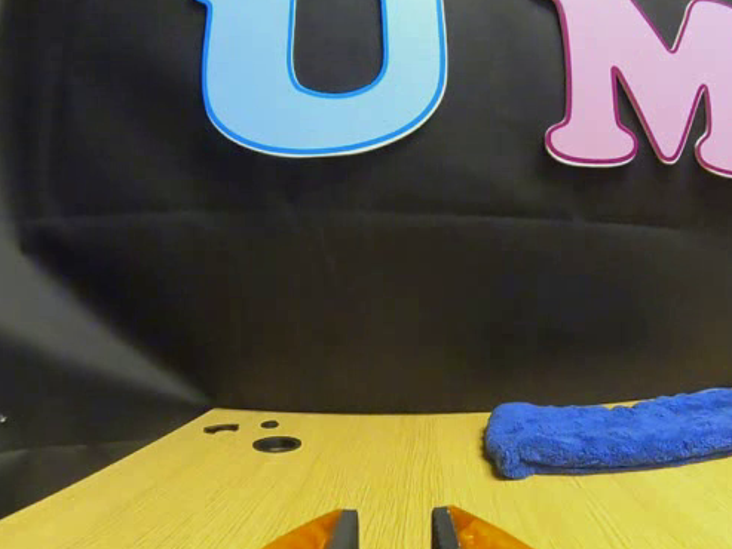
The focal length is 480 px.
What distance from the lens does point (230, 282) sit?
1.862 ft

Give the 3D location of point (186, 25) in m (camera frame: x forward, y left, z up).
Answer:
(0.500, 0.231, 0.361)

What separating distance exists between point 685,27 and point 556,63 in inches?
9.18

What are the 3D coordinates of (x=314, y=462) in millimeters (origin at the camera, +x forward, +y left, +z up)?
(449, 55, -216)

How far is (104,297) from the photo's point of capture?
566mm

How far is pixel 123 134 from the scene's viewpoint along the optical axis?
525 millimetres

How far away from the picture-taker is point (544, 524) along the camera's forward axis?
0.946 feet

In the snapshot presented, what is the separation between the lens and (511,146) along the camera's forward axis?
1.718 ft

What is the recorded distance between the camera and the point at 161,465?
0.415m

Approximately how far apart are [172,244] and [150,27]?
33.3 centimetres

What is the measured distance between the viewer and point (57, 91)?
513 mm

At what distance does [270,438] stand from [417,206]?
1.157 feet

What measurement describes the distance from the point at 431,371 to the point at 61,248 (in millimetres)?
527

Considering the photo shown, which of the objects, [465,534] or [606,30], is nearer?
[465,534]

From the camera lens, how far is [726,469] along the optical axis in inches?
12.30

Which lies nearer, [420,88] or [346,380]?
[420,88]

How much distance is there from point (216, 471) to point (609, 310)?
509mm

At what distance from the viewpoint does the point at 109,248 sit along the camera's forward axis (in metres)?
0.554

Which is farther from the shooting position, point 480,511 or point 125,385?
point 125,385

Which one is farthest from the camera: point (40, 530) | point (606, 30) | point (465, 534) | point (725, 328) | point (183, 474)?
point (725, 328)

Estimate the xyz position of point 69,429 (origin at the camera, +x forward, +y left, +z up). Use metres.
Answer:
(0.530, 0.413, -0.233)

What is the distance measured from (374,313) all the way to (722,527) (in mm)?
450

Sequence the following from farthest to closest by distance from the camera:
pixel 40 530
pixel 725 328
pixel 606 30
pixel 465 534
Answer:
1. pixel 725 328
2. pixel 606 30
3. pixel 40 530
4. pixel 465 534
